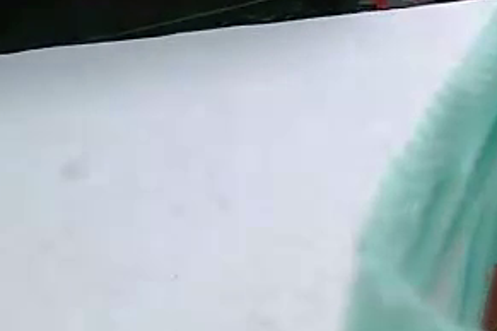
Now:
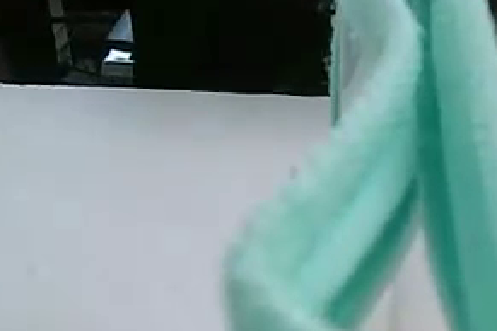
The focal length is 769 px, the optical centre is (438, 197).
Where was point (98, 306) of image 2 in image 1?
out of view
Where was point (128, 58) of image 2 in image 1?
out of view
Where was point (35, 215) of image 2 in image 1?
out of view
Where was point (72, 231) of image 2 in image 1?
out of view
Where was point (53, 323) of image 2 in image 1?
out of view
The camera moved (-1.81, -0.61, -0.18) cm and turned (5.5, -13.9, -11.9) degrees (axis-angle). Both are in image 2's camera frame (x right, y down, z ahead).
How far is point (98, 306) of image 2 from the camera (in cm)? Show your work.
Match in image 1: out of view, so can't triangulate
Depth by eye ≈ 33.7 cm
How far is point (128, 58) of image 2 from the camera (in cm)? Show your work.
Match in image 1: out of view, so can't triangulate
Depth by eye ≈ 70.8 cm
